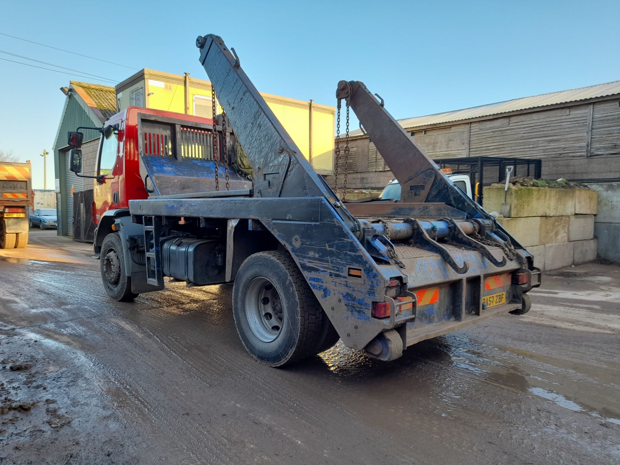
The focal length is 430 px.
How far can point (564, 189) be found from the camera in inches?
430

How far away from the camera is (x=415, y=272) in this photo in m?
3.52

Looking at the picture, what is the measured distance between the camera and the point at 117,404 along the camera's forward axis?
3.36 meters

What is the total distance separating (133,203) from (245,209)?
8.59ft

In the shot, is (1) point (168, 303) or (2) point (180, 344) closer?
(2) point (180, 344)

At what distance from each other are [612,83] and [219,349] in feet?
54.8

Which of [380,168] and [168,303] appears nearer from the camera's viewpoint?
[168,303]

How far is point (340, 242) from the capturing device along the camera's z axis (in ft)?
10.7

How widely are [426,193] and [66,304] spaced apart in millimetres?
5568

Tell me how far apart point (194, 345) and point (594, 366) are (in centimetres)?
407

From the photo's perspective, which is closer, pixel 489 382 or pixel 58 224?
pixel 489 382

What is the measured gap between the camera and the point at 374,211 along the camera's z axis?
5406 millimetres

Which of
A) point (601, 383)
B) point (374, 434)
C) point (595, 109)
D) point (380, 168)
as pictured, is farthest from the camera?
point (380, 168)

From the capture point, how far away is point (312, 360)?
4312mm

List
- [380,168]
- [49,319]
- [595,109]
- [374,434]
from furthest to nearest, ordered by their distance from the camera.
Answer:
[380,168], [595,109], [49,319], [374,434]

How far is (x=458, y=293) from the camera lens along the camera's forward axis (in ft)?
12.5

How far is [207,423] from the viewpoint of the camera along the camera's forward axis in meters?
3.07

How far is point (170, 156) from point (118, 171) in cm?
80

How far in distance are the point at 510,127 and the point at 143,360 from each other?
49.7 feet

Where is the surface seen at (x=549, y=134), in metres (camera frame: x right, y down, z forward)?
(7.93, -3.25, 14.34)

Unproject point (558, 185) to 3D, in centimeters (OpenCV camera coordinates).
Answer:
(666, -126, 1163)

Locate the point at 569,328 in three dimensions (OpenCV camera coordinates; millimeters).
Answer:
(3352, 1239, 5594)

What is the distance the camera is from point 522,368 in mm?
4113
